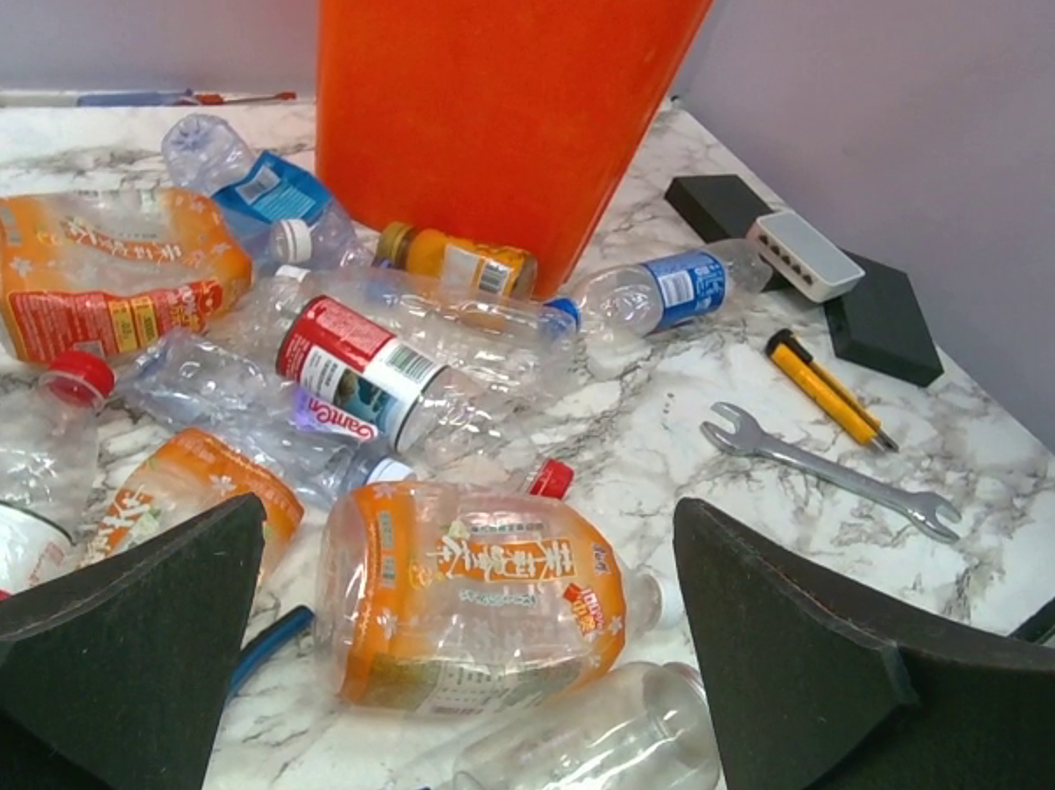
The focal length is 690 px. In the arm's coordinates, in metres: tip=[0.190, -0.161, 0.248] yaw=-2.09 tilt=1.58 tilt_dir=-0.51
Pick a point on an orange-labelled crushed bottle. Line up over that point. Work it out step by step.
Orange-labelled crushed bottle: at (476, 594)
Going straight down, the gripper lands at: (346, 780)
Gap right in the image ≈ 0.045 m
Gap up in the image ≈ 0.072 m
Image right, in the arm's axes = (cos(yaw), sin(yaw)) = (cos(-2.09), sin(-2.09)) = (-0.496, -0.868)
Image up, in the arm's axes = (-sin(yaw), cos(yaw)) = (0.868, -0.496)
Move = gap right * image right + gap up * image up = 0.045 * (-0.496, -0.868) + 0.072 * (0.868, -0.496) = (0.040, -0.075) m
Goal = tip + move = (0.190, -0.161) + (0.040, -0.075) = (0.230, -0.236) m
Length of the move = sqrt(0.040^2 + (-0.075)^2) = 0.085 m
Lined up before the move (within 0.02 m)? 0.085 >= 0.02, so no
